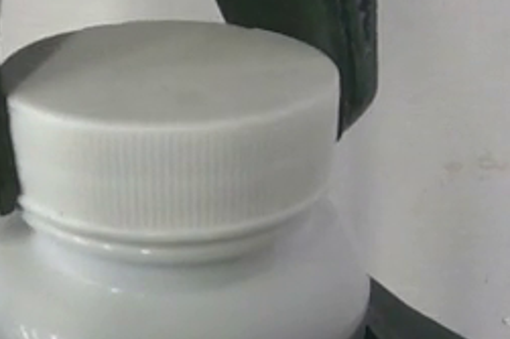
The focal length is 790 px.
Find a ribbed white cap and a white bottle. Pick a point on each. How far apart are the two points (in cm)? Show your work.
Ribbed white cap: at (161, 130), depth ≈ 7.7 cm
White bottle: at (169, 299), depth ≈ 8.4 cm
Gap across the image ≈ 1.7 cm
Depth gap = 8.4 − 7.7 = 0.7 cm
Total distance = √(gap across the image² + depth gap²) = √(1.7² + 0.7²) = 1.8 cm
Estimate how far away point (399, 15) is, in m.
0.311
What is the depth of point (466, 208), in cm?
28.5
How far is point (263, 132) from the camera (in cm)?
7.9
